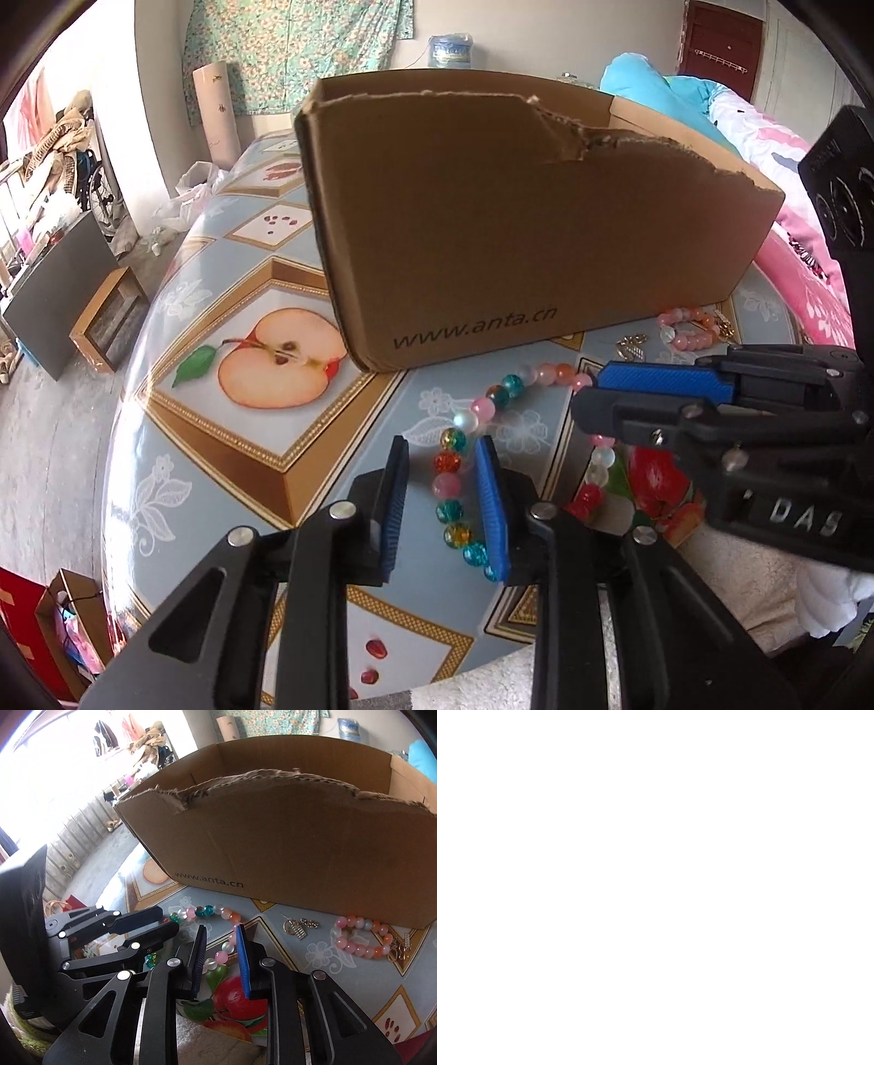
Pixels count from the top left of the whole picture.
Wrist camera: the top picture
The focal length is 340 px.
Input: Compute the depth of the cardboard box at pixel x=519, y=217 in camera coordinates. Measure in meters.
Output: 0.099 m.
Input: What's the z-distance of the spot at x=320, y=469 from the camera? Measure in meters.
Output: 0.125 m.
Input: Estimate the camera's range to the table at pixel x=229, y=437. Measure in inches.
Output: 5.1 in.
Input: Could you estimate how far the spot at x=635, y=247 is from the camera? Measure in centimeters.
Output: 12.2 cm.
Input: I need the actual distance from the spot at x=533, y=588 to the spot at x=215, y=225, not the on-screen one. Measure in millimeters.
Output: 350 mm.
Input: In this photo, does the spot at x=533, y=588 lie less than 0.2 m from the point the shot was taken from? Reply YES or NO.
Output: YES.
